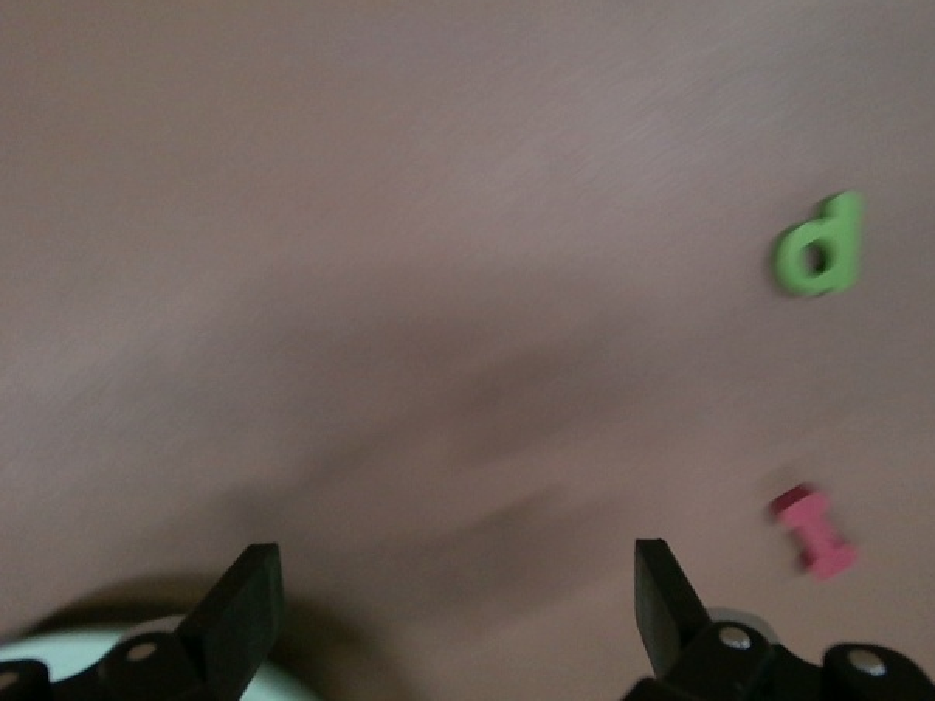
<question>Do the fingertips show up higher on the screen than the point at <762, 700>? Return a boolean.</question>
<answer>True.</answer>
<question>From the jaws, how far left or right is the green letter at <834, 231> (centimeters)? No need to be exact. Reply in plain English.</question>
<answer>I need to move sideways to line up with the green letter at <834, 231>, and the move is 12 cm right.</answer>
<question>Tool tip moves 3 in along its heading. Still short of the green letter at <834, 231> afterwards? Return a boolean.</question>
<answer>False</answer>
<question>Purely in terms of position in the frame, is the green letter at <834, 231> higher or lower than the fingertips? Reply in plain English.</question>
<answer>In the frame, the green letter at <834, 231> appears higher than the fingertips.</answer>
